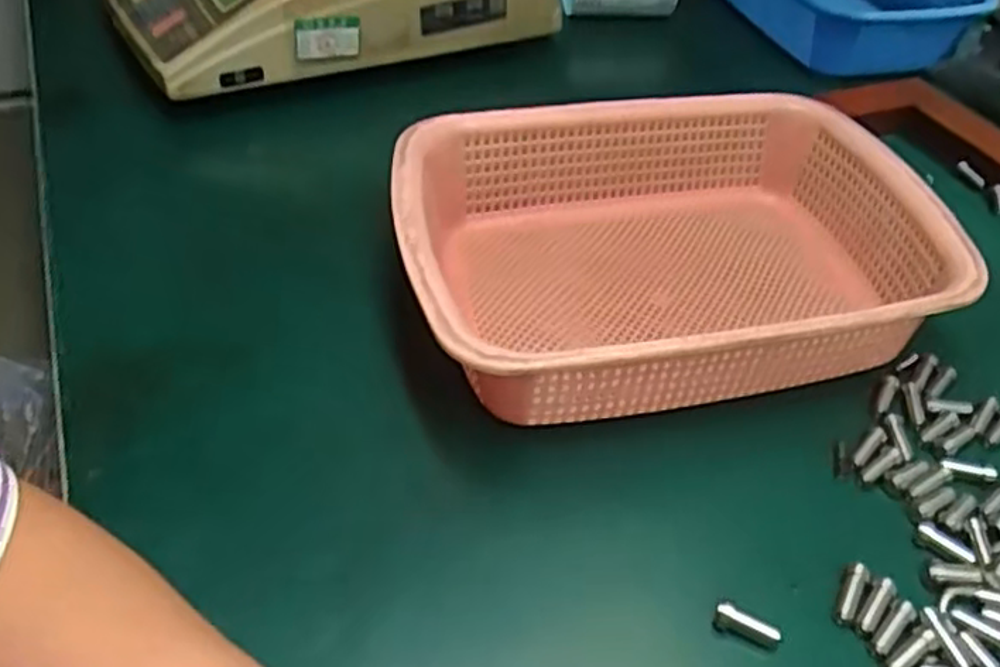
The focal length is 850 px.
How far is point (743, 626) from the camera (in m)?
0.350
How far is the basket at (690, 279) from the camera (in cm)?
48.3
